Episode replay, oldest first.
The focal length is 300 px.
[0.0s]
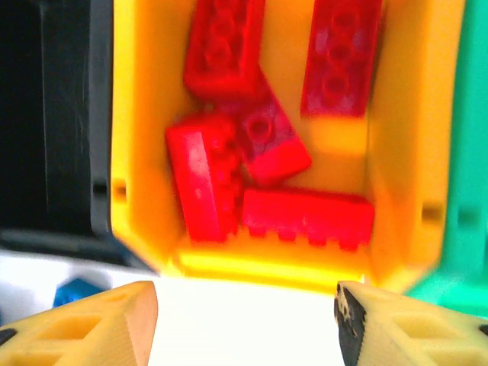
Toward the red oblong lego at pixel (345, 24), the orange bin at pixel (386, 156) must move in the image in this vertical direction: up.
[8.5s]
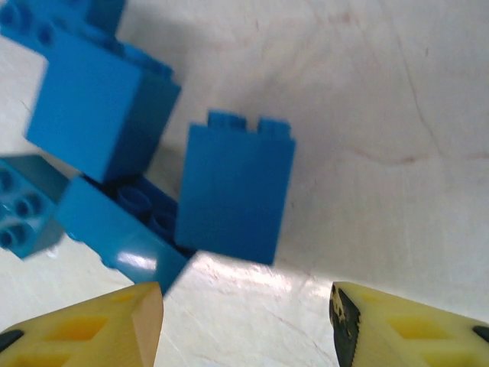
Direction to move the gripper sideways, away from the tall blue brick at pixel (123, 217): right.
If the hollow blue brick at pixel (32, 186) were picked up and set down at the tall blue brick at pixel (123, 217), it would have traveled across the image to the right.
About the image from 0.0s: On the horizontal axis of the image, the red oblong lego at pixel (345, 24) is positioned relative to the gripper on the right.
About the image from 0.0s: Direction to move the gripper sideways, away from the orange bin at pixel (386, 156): left.
